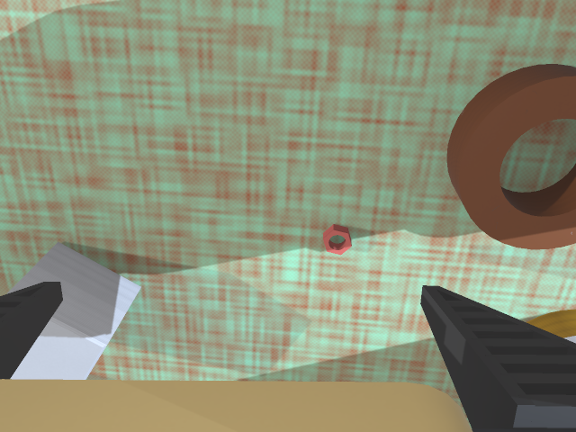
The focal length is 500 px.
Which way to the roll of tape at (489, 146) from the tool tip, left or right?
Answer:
right
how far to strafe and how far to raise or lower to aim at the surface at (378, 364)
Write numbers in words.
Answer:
two inches right and three inches down
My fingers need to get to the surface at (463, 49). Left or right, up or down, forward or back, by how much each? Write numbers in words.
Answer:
three inches right, two inches up and two inches forward
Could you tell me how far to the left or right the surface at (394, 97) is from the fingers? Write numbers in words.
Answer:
two inches right
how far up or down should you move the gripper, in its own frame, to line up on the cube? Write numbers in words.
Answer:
one inch down
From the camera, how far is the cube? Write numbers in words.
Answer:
seven inches
